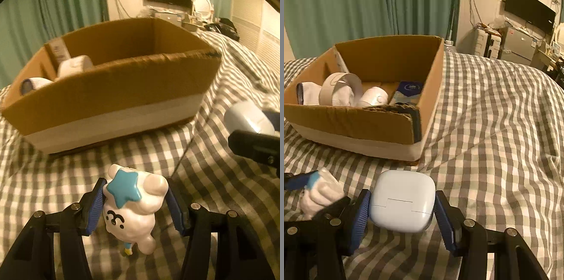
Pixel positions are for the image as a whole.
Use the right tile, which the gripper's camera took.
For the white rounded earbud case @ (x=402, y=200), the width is 1.8 inches.
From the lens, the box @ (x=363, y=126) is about 5.8 inches away.
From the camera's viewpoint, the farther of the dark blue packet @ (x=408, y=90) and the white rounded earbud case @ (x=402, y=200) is the dark blue packet.
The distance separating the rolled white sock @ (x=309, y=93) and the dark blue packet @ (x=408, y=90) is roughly 6.8 inches.
